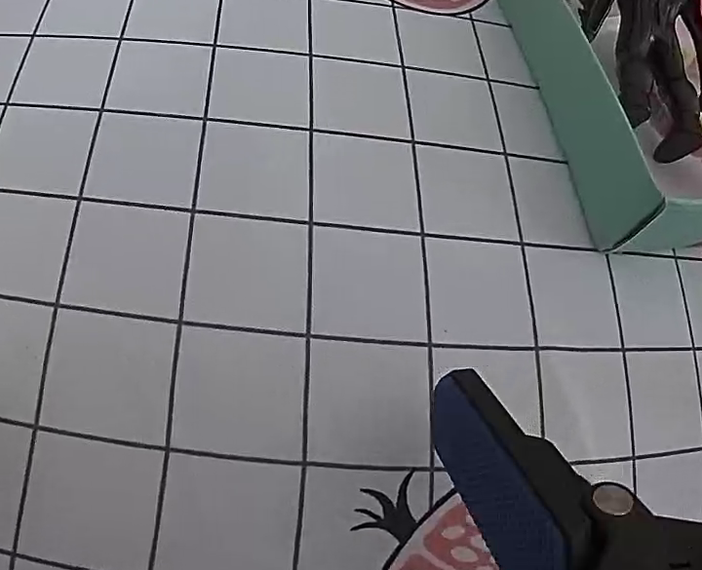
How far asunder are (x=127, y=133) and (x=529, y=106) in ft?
0.408

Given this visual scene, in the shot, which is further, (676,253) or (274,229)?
(676,253)

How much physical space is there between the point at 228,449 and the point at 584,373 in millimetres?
91

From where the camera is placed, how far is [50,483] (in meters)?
0.110

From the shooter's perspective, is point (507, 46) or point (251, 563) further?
point (507, 46)

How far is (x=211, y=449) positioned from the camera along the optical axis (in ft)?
0.398

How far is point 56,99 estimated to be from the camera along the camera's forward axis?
0.482 ft

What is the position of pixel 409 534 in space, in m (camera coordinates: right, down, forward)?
(0.015, 0.054, 0.123)

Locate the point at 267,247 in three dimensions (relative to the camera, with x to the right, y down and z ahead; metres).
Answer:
(-0.020, -0.009, 0.143)

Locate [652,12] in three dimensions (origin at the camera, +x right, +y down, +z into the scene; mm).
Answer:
(107, -84, 168)

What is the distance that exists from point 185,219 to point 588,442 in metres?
0.116

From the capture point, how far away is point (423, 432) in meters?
0.133

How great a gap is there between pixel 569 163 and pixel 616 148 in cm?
2.4

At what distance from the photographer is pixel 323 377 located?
13.3cm

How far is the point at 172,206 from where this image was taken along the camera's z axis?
0.465 feet

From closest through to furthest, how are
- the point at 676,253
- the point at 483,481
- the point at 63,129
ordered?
the point at 483,481 → the point at 63,129 → the point at 676,253

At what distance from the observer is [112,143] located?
14.5 cm

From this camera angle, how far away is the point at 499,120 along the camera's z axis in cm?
17.6

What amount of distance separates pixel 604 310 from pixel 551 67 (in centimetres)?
7.7

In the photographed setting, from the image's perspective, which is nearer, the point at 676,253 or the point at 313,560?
the point at 313,560

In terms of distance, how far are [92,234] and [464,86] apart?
0.120m

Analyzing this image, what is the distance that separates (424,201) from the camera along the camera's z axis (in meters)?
0.158

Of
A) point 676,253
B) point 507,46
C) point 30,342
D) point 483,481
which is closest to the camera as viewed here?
point 483,481
